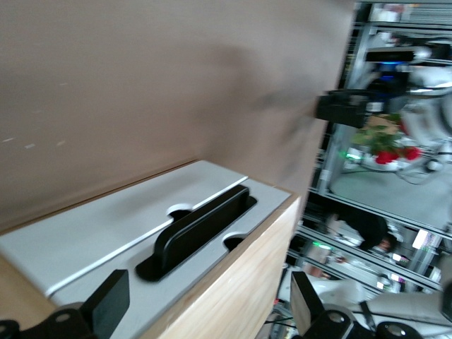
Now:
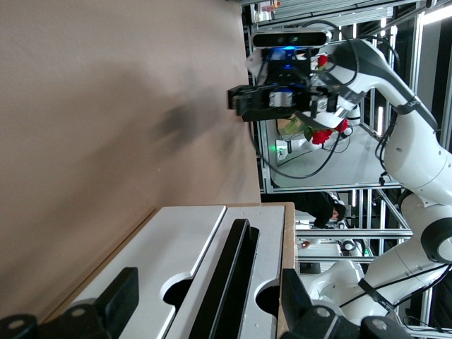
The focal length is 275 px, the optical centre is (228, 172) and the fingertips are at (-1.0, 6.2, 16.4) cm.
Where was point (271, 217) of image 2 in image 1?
[274, 197]
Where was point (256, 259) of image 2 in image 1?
[241, 217]
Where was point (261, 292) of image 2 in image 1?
[232, 237]
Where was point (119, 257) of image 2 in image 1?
[150, 181]
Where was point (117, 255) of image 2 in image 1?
[149, 180]
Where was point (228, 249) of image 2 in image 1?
[219, 199]
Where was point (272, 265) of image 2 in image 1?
[250, 225]
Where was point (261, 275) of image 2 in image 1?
[238, 227]
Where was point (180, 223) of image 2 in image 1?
[207, 175]
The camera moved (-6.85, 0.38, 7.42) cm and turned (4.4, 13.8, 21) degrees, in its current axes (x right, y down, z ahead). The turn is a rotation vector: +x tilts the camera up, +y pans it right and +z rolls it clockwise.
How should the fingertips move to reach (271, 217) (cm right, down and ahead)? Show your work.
Match in image 1: (274, 197)
Lens distortion: small
With the camera's turn undone = (274, 197) rotated by (-4.4, -13.8, -21) degrees = (219, 211)
Shift in x = 219 - 271 = -52 px
Pixels from centre = 219 - 228 = -9 px
Depth = (focal length · move right - pixels from centre · move ahead) / shift = (275 · (-6.85) - (-9) · 7.42) / (-52) = (-1883.75 - (-66.78)) / (-52) = -1816.97 / (-52) = 34.9 cm
Right of the camera = (x - centre x) · depth / focal length = (271 - 228) · 34.9 / 275 = 5.5 cm
Down from the camera = (y - centre y) · depth / focal length = (217 - 172) · 34.9 / 275 = 5.7 cm
From the fingertips = (right, down, depth) - fingertips = (5.5, 5.7, 34.9) - (-1.0, 6.2, 16.4) = (6.5, -0.5, 18.5) cm
Would closing now pinch that exact spot? no
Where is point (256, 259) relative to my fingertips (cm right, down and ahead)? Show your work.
Match in image 1: (241, 217)
Lens distortion: small
With the camera's turn undone = (241, 217) rotated by (-4.4, -13.8, -21) degrees = (195, 244)
Shift in x = 195 - 256 = -61 px
Pixels from centre = 195 - 228 = -33 px
Depth = (focal length · move right - pixels from centre · move ahead) / shift = (275 · (-6.85) - (-33) · 7.42) / (-61) = (-1883.75 - (-244.86)) / (-61) = -1638.89 / (-61) = 26.9 cm
Right of the camera = (x - centre x) · depth / focal length = (256 - 228) · 26.9 / 275 = 2.7 cm
Down from the camera = (y - centre y) · depth / focal length = (259 - 172) · 26.9 / 275 = 8.5 cm
From the fingertips = (right, down, depth) - fingertips = (2.7, 8.5, 26.9) - (-1.0, 6.2, 16.4) = (3.7, 2.3, 10.5) cm
Would closing now pinch that exact spot? no
